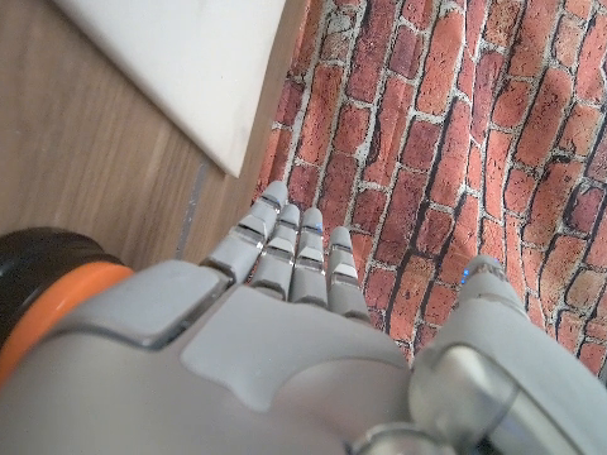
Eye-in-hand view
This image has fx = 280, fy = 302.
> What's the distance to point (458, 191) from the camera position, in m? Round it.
0.52
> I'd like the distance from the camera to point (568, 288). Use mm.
573
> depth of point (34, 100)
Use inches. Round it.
5
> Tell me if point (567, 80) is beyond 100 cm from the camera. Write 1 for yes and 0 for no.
0
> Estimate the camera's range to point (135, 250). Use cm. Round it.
22
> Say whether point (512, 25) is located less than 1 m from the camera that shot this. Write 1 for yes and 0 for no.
1
